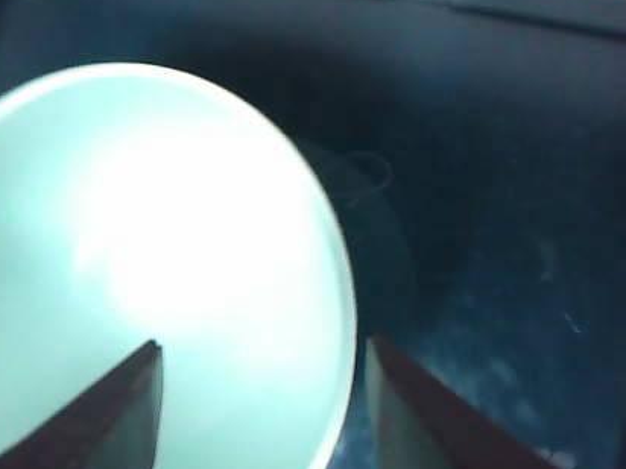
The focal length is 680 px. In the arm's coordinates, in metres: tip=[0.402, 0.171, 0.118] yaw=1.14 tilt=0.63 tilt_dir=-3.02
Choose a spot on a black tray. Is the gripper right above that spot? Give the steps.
Black tray: pixel (517, 141)
Where the gripper would land: (318, 350)
Offset right in the picture ~ 0.044 m
Offset up in the picture ~ 0.054 m
Picture right, in the arm's axes = (cos(yaw), sin(yaw)) = (cos(1.14), sin(1.14)) = (0.418, 0.909)
Picture up, in the arm's axes = (-sin(yaw), cos(yaw)) = (-0.909, 0.418)
Move = offset right * picture right + offset up * picture up = 0.044 * (0.418, 0.909) + 0.054 * (-0.909, 0.418) = (-0.031, 0.063) m
New position = tip + move = (0.402, 0.171) + (-0.031, 0.063) = (0.371, 0.234) m
Length of the move = sqrt((-0.031)**2 + 0.063**2) = 0.070 m
Lined up (within 0.02 m)? 0.070 >= 0.02, so no
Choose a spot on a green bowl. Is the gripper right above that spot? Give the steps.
Green bowl: pixel (119, 205)
Where the gripper would land: (318, 350)
Offset right in the picture ~ -0.069 m
Offset up in the picture ~ 0.039 m
Picture right, in the arm's axes = (cos(yaw), sin(yaw)) = (cos(1.14), sin(1.14)) = (0.418, 0.909)
Picture up, in the arm's axes = (-sin(yaw), cos(yaw)) = (-0.909, 0.418)
Move = offset right * picture right + offset up * picture up = -0.069 * (0.418, 0.909) + 0.039 * (-0.909, 0.418) = (-0.064, -0.046) m
New position = tip + move = (0.402, 0.171) + (-0.064, -0.046) = (0.338, 0.125) m
Length of the move = sqrt((-0.064)**2 + (-0.046)**2) = 0.079 m
Lined up (within 0.02 m)? 0.079 >= 0.02, so no
